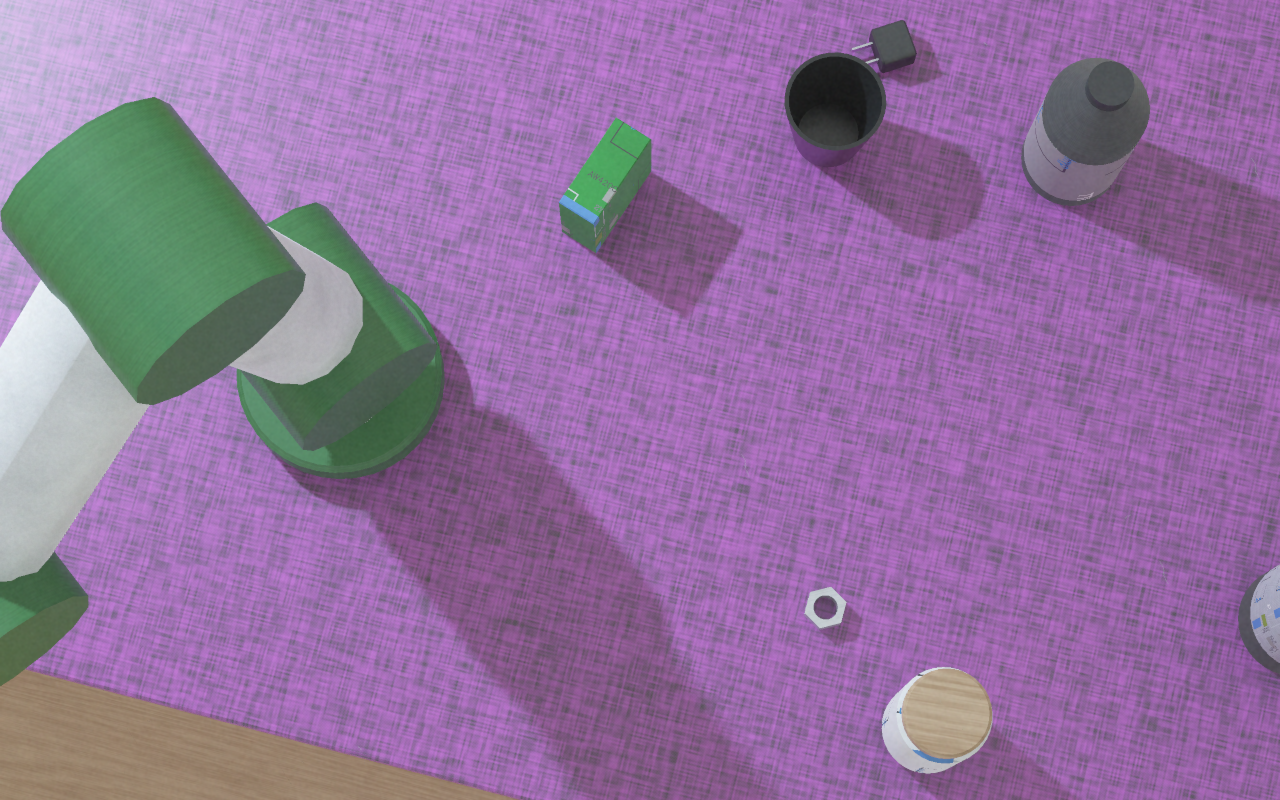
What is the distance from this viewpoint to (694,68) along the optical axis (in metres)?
1.99

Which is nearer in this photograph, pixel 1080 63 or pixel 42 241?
pixel 42 241

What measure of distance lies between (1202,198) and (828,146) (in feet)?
0.93

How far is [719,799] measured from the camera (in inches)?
74.58

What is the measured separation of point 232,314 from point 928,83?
0.74m

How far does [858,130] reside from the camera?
197.7 centimetres

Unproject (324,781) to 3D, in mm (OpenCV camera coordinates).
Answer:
(-316, 383, 2790)

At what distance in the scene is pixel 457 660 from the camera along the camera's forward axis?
1.91 m

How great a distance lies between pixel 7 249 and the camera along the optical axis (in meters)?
1.97

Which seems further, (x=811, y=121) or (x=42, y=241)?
(x=811, y=121)

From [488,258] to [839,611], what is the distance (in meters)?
0.35

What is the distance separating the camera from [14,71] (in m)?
1.99

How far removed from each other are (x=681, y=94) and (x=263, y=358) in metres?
0.50

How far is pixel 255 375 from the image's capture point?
68.87 inches

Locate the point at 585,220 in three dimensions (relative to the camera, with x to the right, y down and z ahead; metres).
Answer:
(-0.037, -0.122, 1.889)

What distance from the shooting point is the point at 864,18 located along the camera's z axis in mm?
1998

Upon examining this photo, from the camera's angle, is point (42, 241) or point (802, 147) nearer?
point (42, 241)
